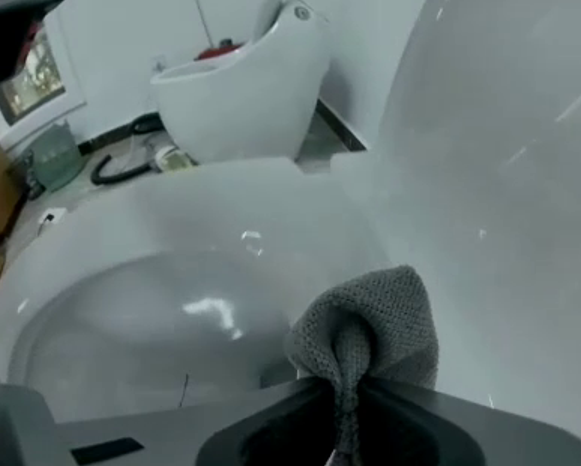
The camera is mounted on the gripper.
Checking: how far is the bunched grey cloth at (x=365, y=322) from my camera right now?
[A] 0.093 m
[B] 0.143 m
[A] 0.093 m
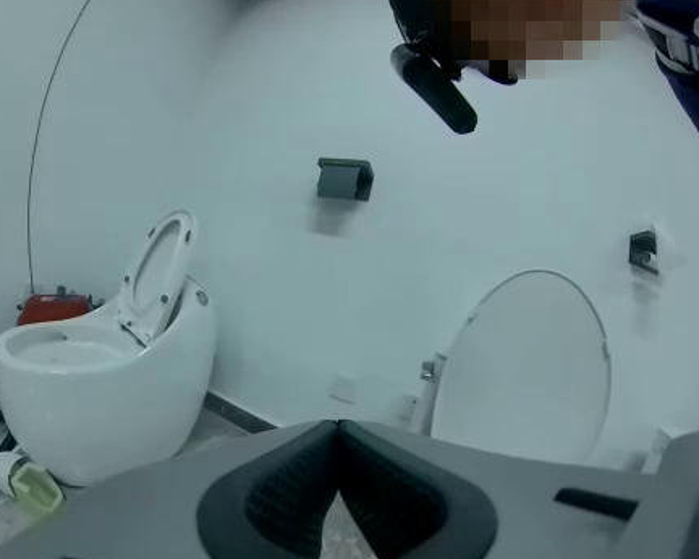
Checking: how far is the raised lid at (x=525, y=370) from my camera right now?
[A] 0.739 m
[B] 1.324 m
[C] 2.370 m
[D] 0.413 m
[D] 0.413 m
